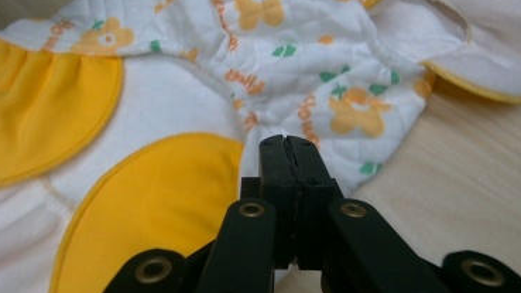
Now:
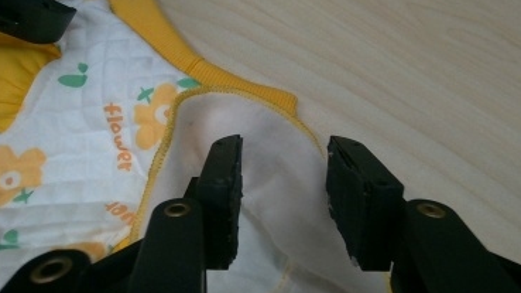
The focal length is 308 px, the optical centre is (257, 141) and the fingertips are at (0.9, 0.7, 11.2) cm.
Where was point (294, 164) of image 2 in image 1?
[448, 2]
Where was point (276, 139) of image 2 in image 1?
out of view
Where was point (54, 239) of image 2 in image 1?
[233, 63]
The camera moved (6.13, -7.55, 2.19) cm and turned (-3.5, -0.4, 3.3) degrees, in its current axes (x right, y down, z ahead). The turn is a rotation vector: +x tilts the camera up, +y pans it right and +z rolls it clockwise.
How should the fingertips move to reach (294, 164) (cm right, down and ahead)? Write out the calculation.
Same point in image 1: (448, 2)
Lens distortion: small
Corrected for the turn = (448, 2) rotated by (3.5, 0.4, -3.3) degrees = (448, -33)
Shift in y = -33 - 164 = -197 px
Pixels from centre = -33 - 141 = -174 px
Depth = (focal length · move down - pixels from centre · move ahead) / shift = (308 · (-7.55) - (-174) · 2.19) / (-197) = (-2325.4 - (-381.06)) / (-197) = -1944.34 / (-197) = 9.9 cm
Right of the camera = (x - centre x) · depth / focal length = (294 - 257) · 9.9 / 308 = 1.2 cm
Down from the camera = (y - centre y) · depth / focal length = (164 - 141) · 9.9 / 308 = 0.7 cm
From the fingertips = (right, down, depth) - fingertips = (1.2, 0.7, 9.9) - (0.9, 0.7, 11.2) = (0.3, 0.0, -1.3) cm
Between the fingers? yes
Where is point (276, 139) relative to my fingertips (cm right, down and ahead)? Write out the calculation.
Same point in image 1: out of view, so can't triangulate
Depth by eye ≈ 10.0 cm
Right of the camera = (x - centre x) · depth / focal length = (276 - 257) · 10.0 / 308 = 0.6 cm
Down from the camera = (y - centre y) · depth / focal length = (139 - 141) · 10.0 / 308 = -0.1 cm
From the fingertips = (right, down, depth) - fingertips = (0.6, -0.1, 10.0) - (0.9, 0.7, 11.2) = (-0.3, -0.8, -1.2) cm
Between the fingers? maybe
